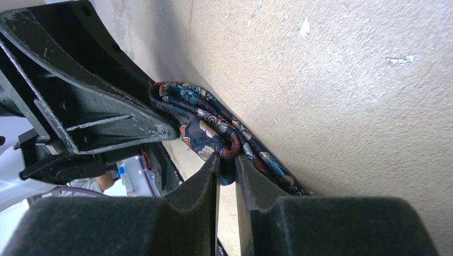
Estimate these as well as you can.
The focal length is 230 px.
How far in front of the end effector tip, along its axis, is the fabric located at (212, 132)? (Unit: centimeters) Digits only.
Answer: 1.0
